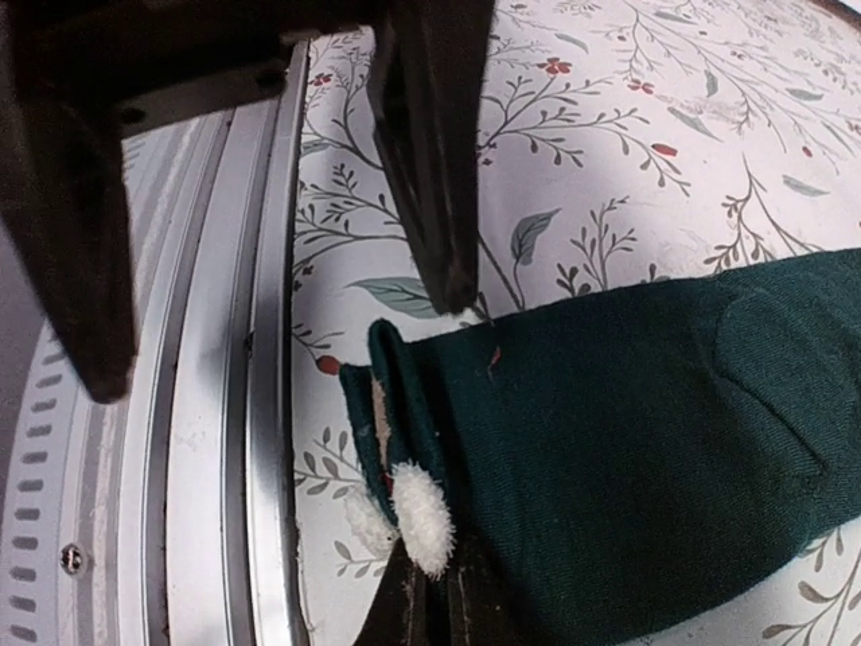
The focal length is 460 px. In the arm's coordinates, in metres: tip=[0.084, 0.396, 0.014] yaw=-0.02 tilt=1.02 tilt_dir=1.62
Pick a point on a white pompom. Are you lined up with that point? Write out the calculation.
White pompom: at (425, 525)
Spot straight below the gripper: (438, 554)
Error right in the image ≈ 0.000 m
Error up in the image ≈ 0.004 m
Image right, in the arm's axes = (cos(yaw), sin(yaw)) = (cos(-0.02), sin(-0.02)) = (1.000, -0.020)
Image up, in the arm's axes = (-sin(yaw), cos(yaw)) = (0.020, 1.000)
Move = error right × image right + error up × image up = 0.000 × (1.000, -0.020) + 0.004 × (0.020, 1.000) = (0.000, 0.004) m
Goal = tip + move = (0.084, 0.396) + (0.000, 0.004) = (0.084, 0.400) m
Distance to move = √(0.000² + 0.004²) = 0.004 m
Lined up (within 0.02 m)? 0.004 < 0.02, so yes
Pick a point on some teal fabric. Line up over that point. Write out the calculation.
Teal fabric: at (655, 443)
Spot straight below the gripper: (438, 554)
Error right in the image ≈ 0.053 m
Error up in the image ≈ 0.021 m
Image right, in the arm's axes = (cos(yaw), sin(yaw)) = (cos(-0.02), sin(-0.02)) = (1.000, -0.020)
Image up, in the arm's axes = (-sin(yaw), cos(yaw)) = (0.020, 1.000)
Move = error right × image right + error up × image up = 0.053 × (1.000, -0.020) + 0.021 × (0.020, 1.000) = (0.053, 0.020) m
Goal = tip + move = (0.084, 0.396) + (0.053, 0.020) = (0.137, 0.416) m
Distance to move = √(0.053² + 0.020²) = 0.057 m
Lined up before the move (within 0.02 m)? 0.057 ≥ 0.02, so no
